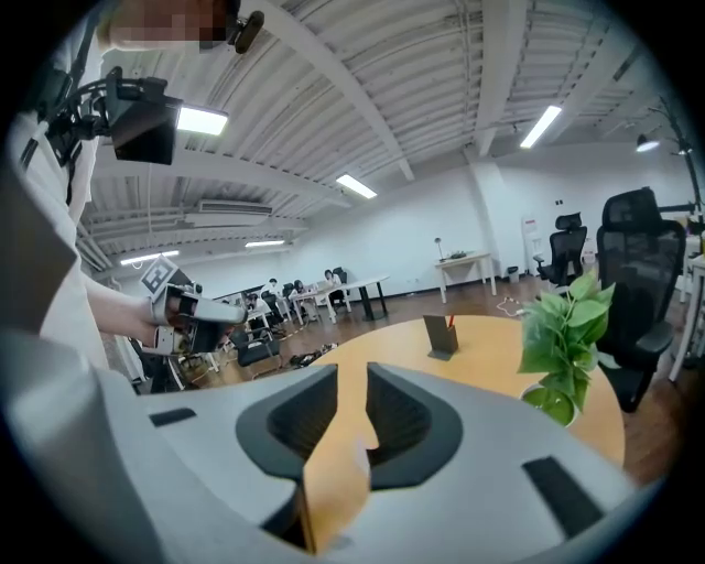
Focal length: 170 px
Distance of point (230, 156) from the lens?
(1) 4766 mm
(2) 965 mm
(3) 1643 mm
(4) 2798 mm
3
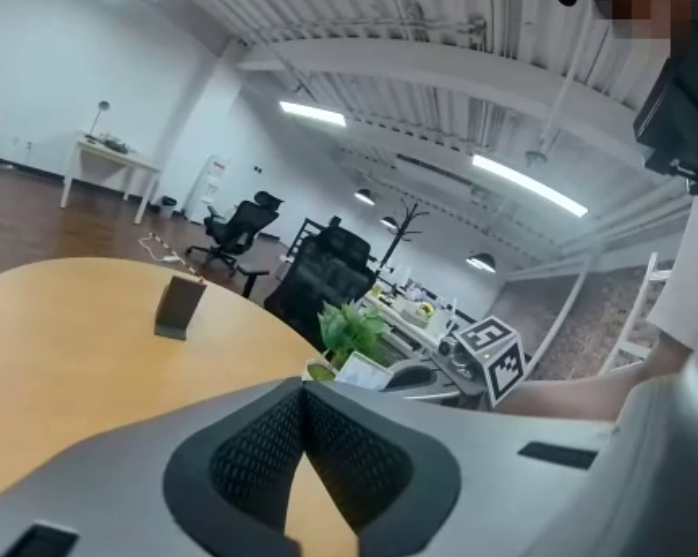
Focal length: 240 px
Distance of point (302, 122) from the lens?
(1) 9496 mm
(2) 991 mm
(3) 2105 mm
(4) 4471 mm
4
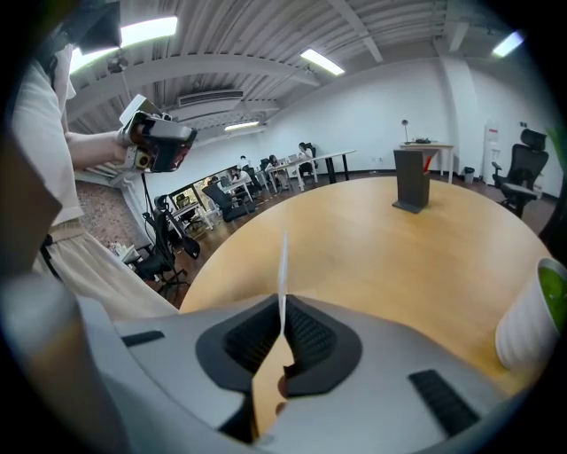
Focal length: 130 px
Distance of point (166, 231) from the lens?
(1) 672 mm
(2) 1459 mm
2
